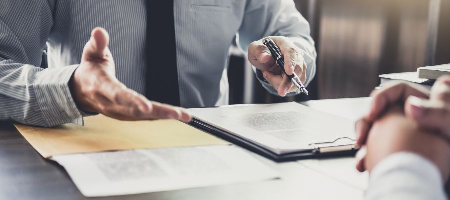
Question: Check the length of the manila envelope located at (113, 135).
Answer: 293 millimeters.

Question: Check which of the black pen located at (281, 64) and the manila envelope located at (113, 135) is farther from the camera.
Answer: The black pen.

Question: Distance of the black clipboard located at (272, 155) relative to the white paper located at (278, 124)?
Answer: 155 millimeters.

